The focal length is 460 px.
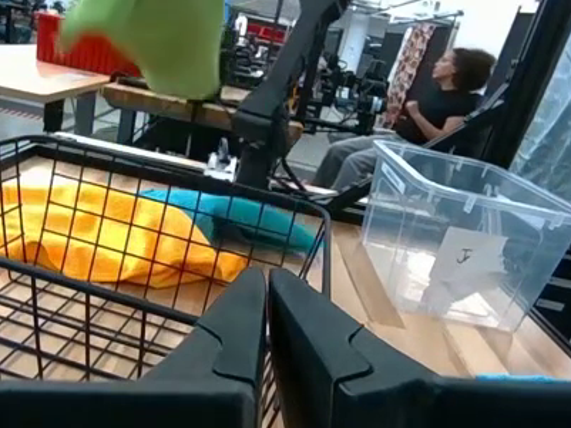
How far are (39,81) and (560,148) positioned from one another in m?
3.148

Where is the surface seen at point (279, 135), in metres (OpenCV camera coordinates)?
(-0.011, -0.122, 0.725)

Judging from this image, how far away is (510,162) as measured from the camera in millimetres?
765

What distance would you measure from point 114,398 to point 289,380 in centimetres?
5.5

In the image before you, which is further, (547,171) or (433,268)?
(547,171)

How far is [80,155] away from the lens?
0.737 metres

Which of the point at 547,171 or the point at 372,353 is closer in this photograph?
the point at 372,353

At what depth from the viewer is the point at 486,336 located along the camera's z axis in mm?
519

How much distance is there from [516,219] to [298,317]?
0.445m

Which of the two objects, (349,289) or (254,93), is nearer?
(349,289)

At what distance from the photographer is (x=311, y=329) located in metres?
0.075

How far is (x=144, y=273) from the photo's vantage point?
0.435 metres

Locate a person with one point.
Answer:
(439, 94)

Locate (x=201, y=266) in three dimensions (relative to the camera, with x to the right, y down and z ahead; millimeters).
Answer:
(-85, 53, 455)

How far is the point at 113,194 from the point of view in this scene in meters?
0.499

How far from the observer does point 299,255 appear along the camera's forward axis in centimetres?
59.8

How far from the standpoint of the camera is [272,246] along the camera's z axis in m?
0.595

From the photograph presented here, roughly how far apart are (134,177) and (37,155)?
16.4 centimetres
